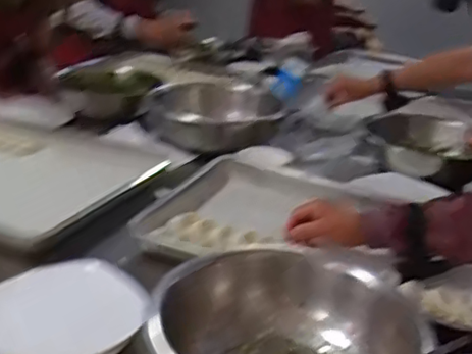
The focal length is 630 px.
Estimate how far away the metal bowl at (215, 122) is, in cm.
145.0
